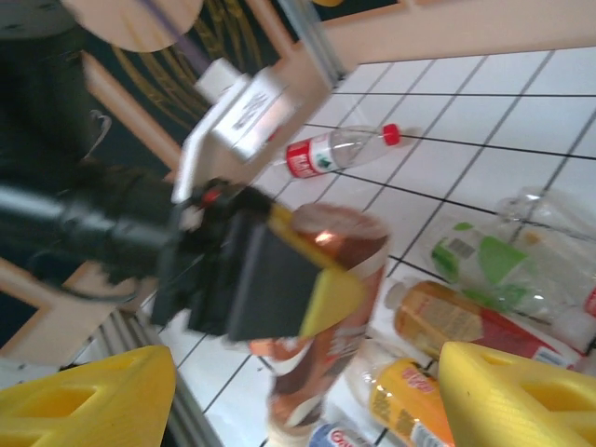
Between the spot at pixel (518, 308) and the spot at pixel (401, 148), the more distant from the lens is the spot at pixel (401, 148).
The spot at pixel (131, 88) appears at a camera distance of 658 mm.
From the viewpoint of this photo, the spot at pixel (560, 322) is 285 mm away.
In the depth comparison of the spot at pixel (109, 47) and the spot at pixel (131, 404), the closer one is the spot at pixel (131, 404).
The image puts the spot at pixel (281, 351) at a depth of 210 mm.
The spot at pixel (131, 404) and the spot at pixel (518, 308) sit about 319 mm from each other.
